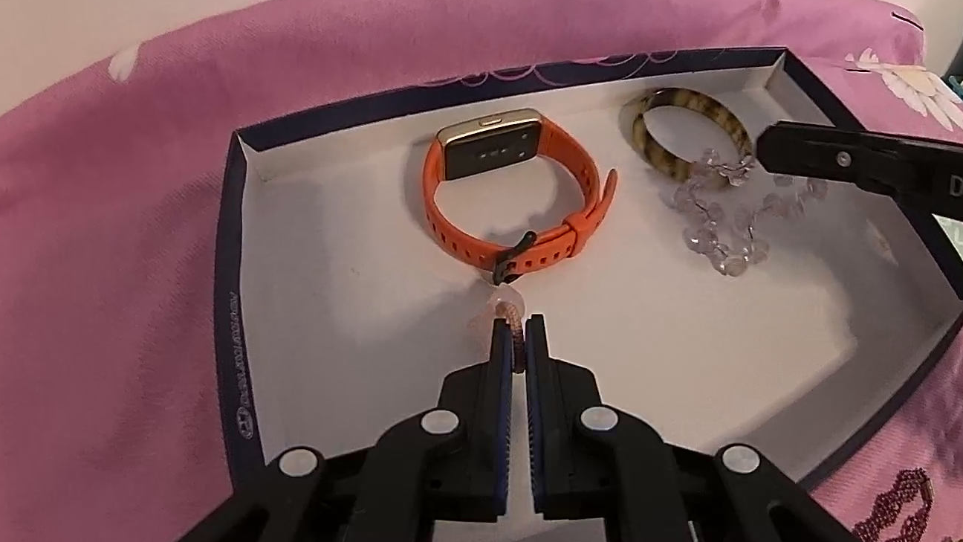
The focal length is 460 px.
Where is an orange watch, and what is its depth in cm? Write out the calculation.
Pixel: (507, 138)
Edges: (435, 140), (583, 247)
Size in the image = sqrt((583 - 435)^2 + (247 - 140)^2) = 183 px
Physical size ≈ 6.6 cm
Depth = focal length * physical size / size in the image = 460 * 6.6 / 183 = 16.6 cm
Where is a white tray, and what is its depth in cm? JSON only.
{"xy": [342, 310], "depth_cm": 14.5}
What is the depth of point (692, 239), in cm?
17.5
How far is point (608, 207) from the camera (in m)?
0.165
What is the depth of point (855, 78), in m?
0.282
